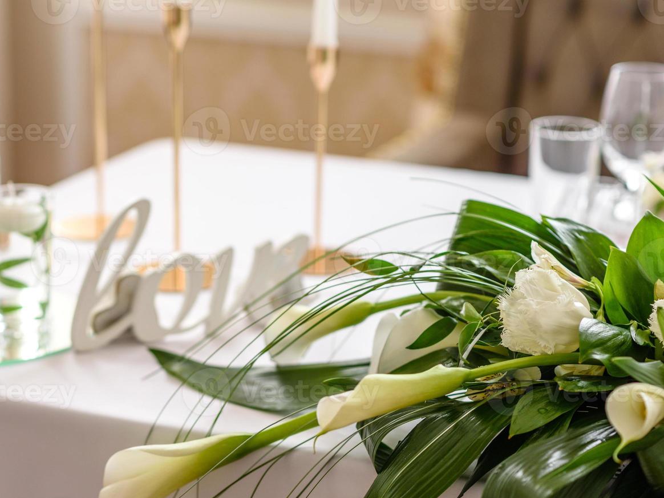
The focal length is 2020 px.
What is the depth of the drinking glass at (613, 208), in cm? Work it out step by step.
Edges: (623, 184), (598, 231)
Physical size ≈ 4.9 cm
Size in the image = √((623 − 598)² + (231 − 184)²) = 53 px
Distance from the camera = focal length × physical size ÷ size in the image = 2020 × 4.9 ÷ 53 = 186.8 cm
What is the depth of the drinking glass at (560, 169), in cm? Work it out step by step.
Edges: (565, 116), (565, 218)
Physical size ≈ 9.6 cm
Size in the image = 218 − 116 = 102 px
Distance from the camera = focal length × physical size ÷ size in the image = 2020 × 9.6 ÷ 102 = 190.1 cm
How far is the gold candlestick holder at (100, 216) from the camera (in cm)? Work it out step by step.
Edges: (102, 1), (64, 238)
Physical size ≈ 23.6 cm
Size in the image = √((102 − 64)² + (238 − 1)²) = 240 px
Distance from the camera = focal length × physical size ÷ size in the image = 2020 × 23.6 ÷ 240 = 198.6 cm
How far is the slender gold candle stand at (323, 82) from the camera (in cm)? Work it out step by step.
Edges: (326, 49), (326, 275)
Physical size ≈ 20.8 cm
Size in the image = 275 − 49 = 226 px
Distance from the camera = focal length × physical size ÷ size in the image = 2020 × 20.8 ÷ 226 = 185.9 cm
